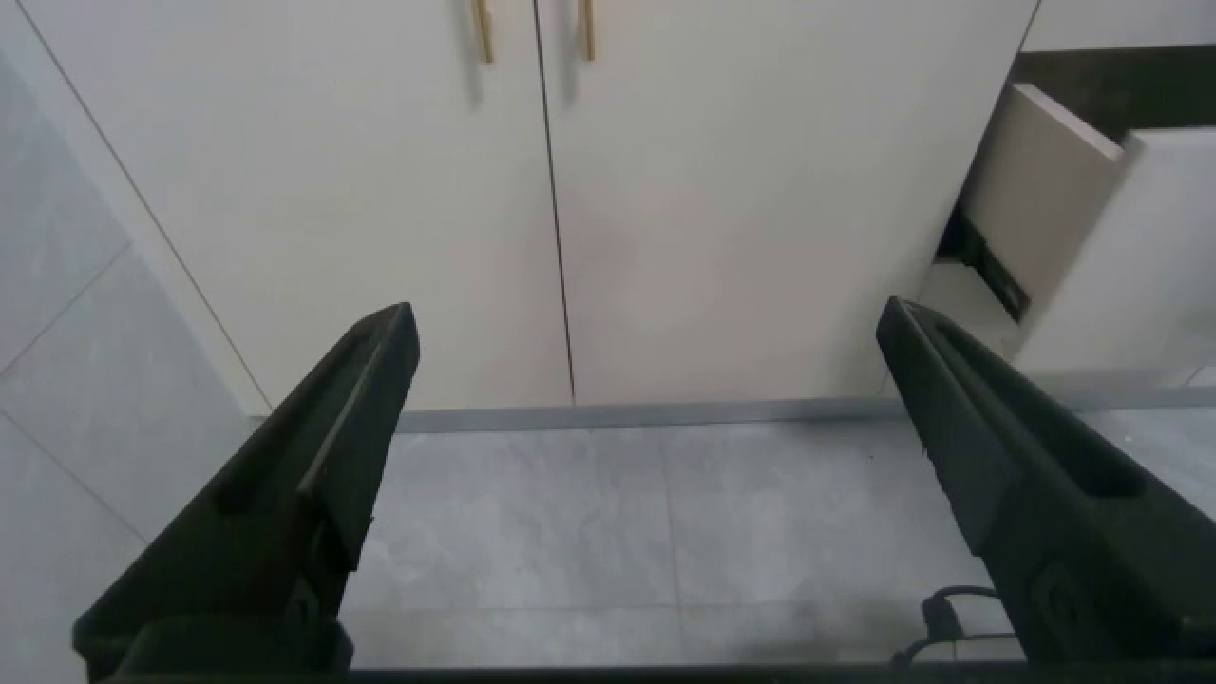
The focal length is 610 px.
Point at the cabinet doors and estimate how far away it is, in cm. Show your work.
Location: (760, 171)
Endpoints: (559, 201), (952, 201)
Size in the image = 952 − 559 = 393 px
True size ≈ 40.7 cm
Depth = focal length × true size / size in the image = 610 × 40.7 / 393 = 63.2 cm
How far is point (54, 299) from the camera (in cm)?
50.2
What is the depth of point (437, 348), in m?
0.742
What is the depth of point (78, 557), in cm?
51.1
